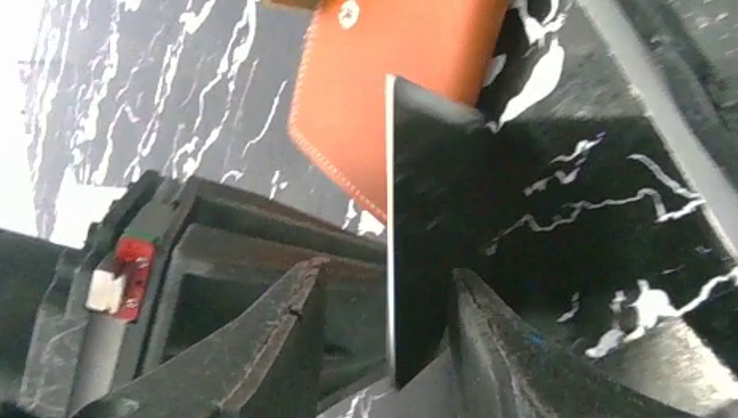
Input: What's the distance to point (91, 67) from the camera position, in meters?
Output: About 0.573 meters.
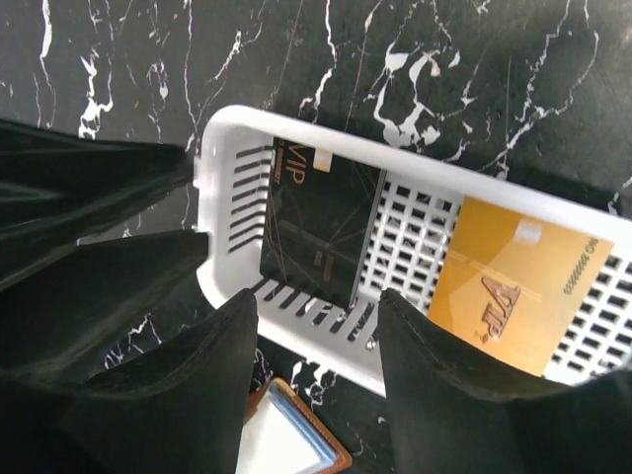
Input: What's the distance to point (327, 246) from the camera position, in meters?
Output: About 0.213 meters.
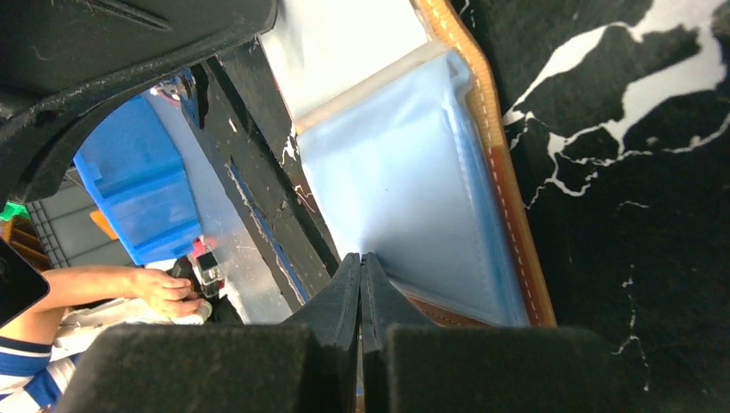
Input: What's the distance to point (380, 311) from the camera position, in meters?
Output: About 0.086 meters.
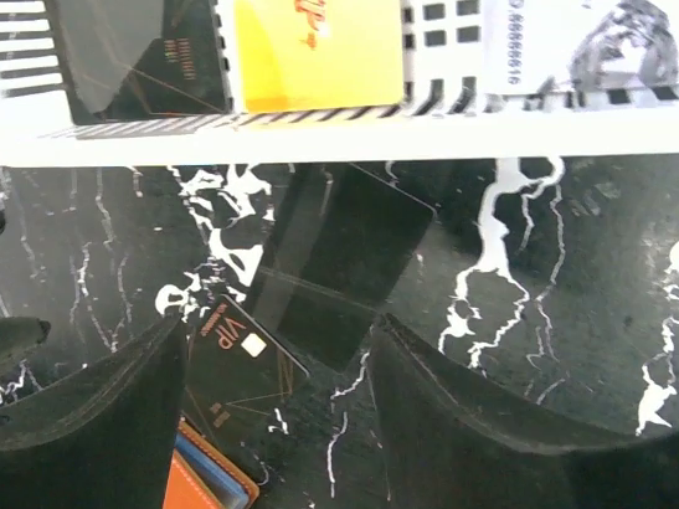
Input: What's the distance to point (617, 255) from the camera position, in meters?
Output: About 0.173 meters.
